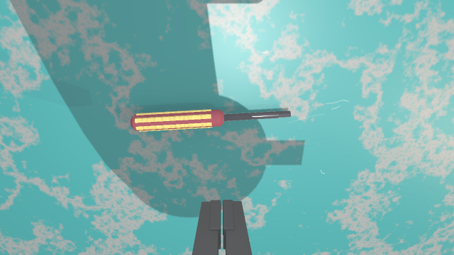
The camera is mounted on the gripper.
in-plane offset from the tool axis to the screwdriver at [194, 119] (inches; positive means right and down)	-0.8, -1.0
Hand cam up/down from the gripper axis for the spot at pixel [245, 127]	up
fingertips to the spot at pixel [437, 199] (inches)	9.6
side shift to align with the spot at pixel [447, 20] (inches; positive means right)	6.6
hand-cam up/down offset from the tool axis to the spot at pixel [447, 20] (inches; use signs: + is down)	-3.9
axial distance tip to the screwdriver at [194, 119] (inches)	2.9
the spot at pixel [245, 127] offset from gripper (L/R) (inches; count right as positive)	0.8
